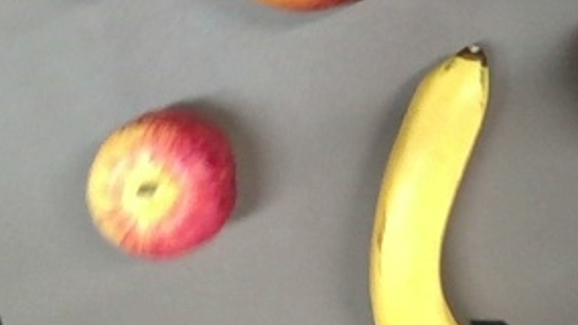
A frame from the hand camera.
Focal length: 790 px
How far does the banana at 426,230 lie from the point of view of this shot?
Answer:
~389 mm
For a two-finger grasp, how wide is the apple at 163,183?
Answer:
~73 mm
